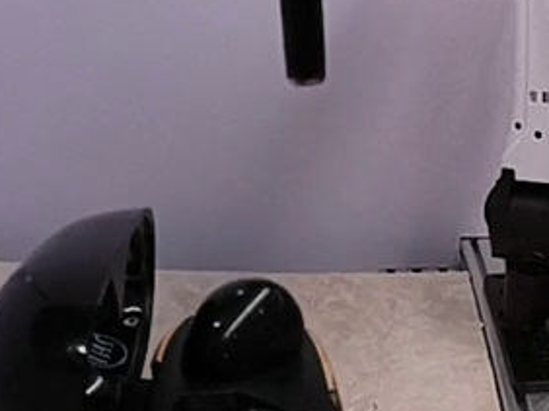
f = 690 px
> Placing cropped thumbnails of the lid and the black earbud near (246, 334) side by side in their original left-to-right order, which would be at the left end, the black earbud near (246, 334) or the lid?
the lid
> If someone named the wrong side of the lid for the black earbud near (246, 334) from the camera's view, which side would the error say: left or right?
left
